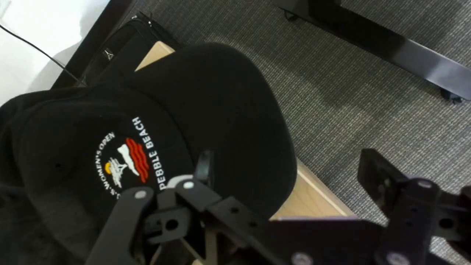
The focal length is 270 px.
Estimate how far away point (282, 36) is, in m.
0.981
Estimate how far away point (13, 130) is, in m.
0.190
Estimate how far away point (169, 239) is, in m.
0.116
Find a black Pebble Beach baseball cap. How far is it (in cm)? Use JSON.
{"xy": [100, 140], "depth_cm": 18.4}
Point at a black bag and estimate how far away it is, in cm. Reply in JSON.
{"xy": [125, 49], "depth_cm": 90.8}
